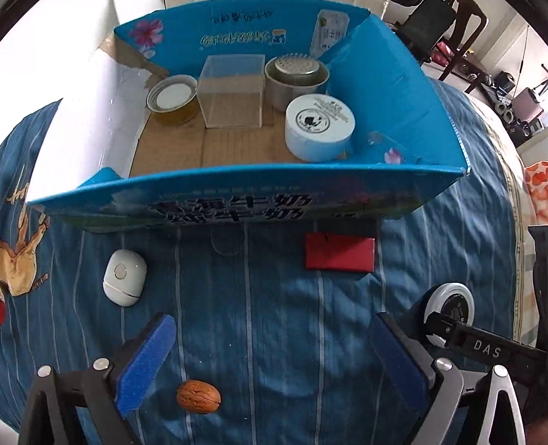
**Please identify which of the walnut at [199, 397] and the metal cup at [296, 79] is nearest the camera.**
The walnut.

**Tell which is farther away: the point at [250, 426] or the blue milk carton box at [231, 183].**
The point at [250, 426].

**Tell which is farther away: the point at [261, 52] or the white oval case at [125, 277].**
The point at [261, 52].

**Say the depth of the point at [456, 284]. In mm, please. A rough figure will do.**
194 mm.

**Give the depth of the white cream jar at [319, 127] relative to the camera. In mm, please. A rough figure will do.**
202 mm.

